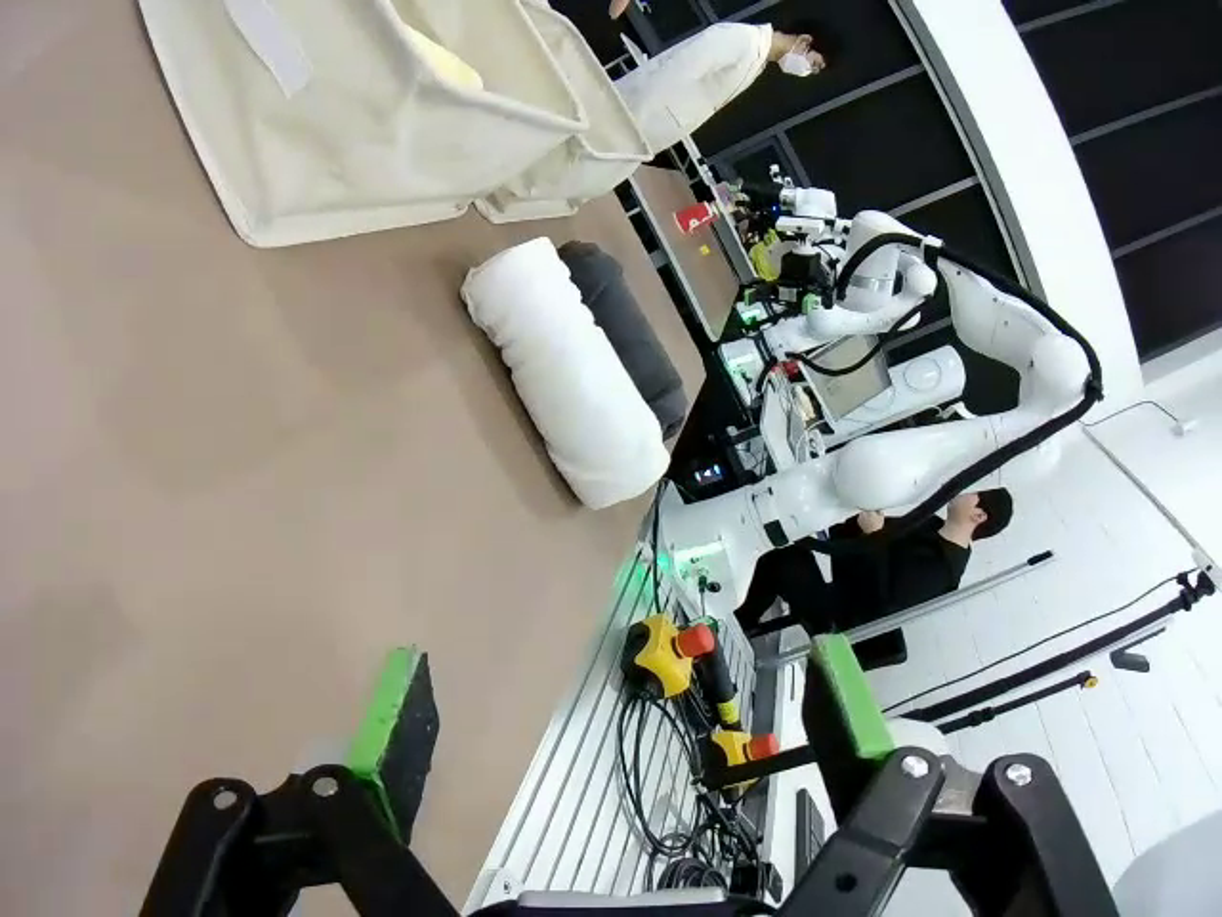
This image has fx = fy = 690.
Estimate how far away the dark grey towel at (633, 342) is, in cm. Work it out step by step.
Real size: about 20.6 cm
Edge pixels: (579, 240), (679, 427)
Apparent size = sqrt((679 - 579)^2 + (427 - 240)^2) = 212 px
Distance from the camera = focal length * real size / apparent size = 690 * 20.6 / 212 = 67.0 cm
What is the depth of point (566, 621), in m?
0.468
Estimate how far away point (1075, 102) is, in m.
3.109
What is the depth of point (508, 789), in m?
0.346
